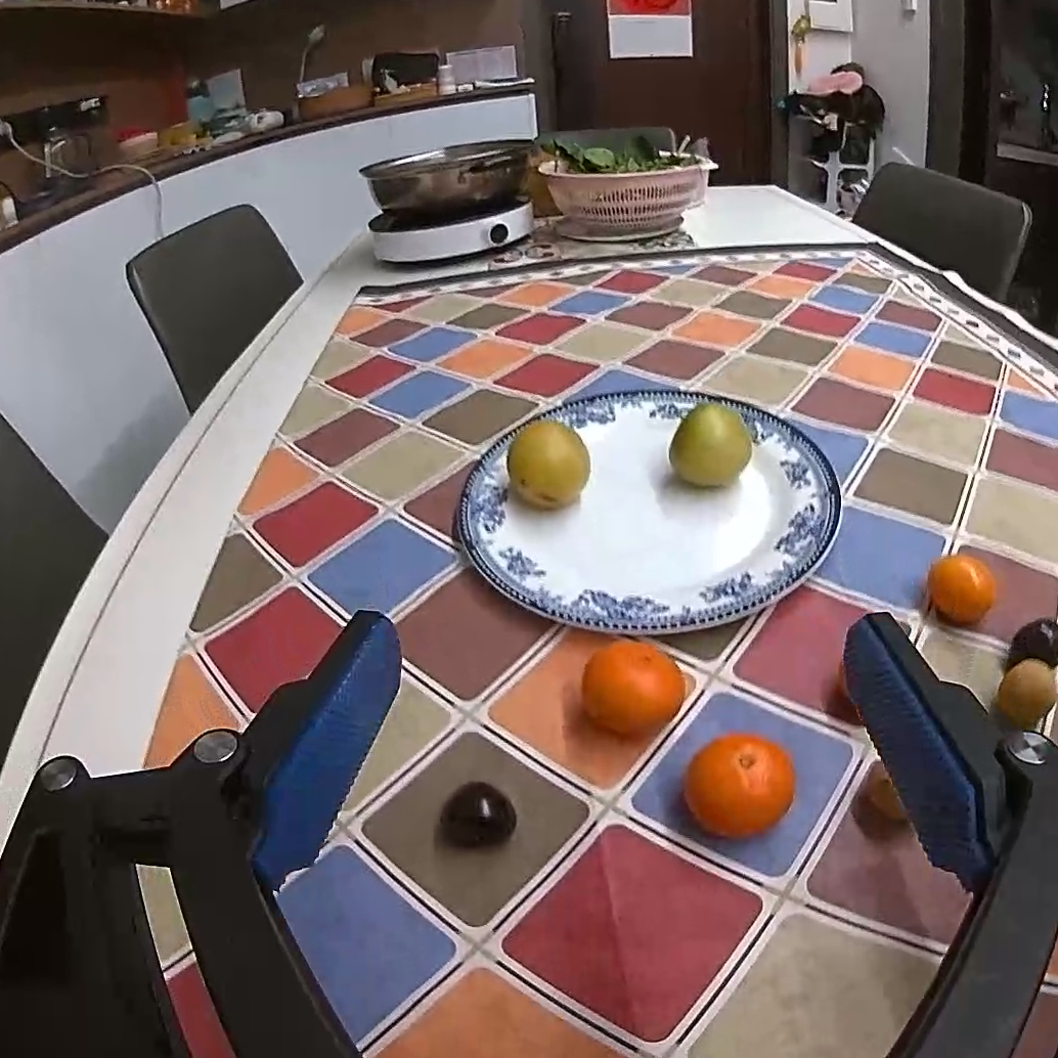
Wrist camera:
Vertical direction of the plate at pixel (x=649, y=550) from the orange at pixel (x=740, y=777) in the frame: up
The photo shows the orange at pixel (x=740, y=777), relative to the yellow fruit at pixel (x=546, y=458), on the right.
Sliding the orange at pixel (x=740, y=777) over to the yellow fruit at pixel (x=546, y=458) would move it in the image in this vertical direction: up.
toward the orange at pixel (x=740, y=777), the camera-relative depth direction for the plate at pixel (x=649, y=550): closer
